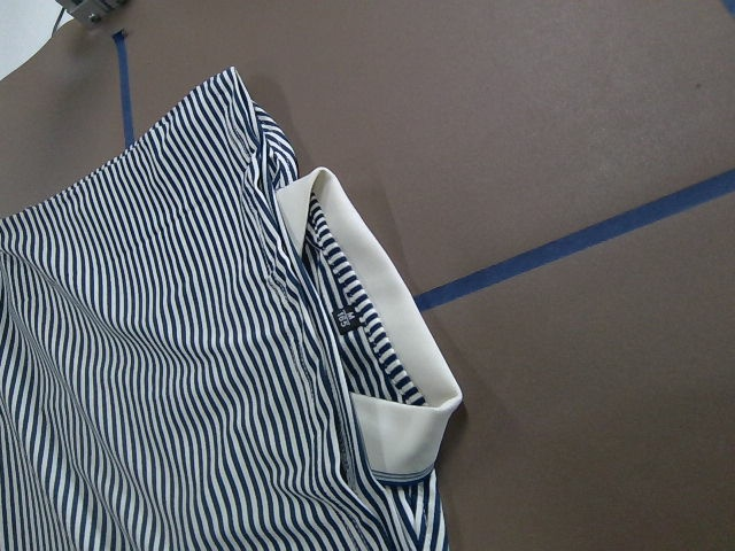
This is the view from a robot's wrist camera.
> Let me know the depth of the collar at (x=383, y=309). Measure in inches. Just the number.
11.6
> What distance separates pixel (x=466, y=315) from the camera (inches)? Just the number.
11.1
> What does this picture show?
A navy and white striped shirt with a cream collar lies on a brown surface marked with blue tape.
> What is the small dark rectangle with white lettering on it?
It is a clothing size label.
